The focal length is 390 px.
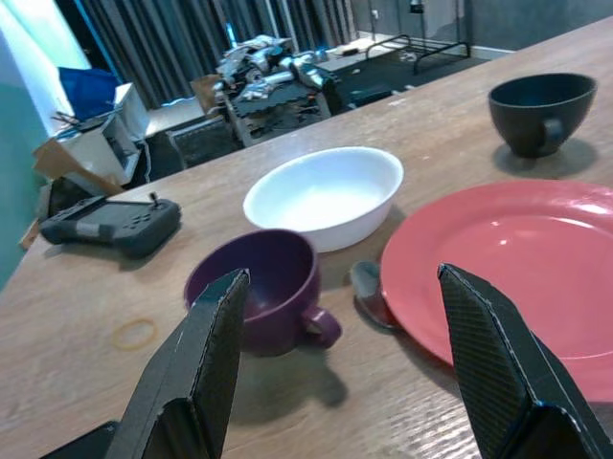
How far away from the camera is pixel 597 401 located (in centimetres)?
19.5

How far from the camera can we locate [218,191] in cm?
56.4

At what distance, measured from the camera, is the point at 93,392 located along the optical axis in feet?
1.030

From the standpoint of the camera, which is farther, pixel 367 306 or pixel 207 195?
pixel 207 195

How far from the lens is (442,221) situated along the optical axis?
34.3cm

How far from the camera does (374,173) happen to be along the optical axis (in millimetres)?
411

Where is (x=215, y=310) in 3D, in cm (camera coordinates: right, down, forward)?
(-2.0, 1.8, 8.4)

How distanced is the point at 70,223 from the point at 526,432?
0.591 meters

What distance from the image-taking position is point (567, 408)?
0.205 feet

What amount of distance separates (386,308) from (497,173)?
0.729 feet

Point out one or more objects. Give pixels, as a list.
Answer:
- cup (259,292)

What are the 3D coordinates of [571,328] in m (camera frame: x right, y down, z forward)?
(0.161, 0.062, 0.237)

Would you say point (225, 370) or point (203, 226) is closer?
point (225, 370)

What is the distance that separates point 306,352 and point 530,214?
22.1 cm

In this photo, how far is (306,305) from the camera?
0.246 metres

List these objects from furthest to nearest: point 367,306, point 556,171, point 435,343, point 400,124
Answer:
1. point 400,124
2. point 556,171
3. point 367,306
4. point 435,343

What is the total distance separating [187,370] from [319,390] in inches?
8.12

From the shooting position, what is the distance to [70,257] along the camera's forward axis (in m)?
0.517
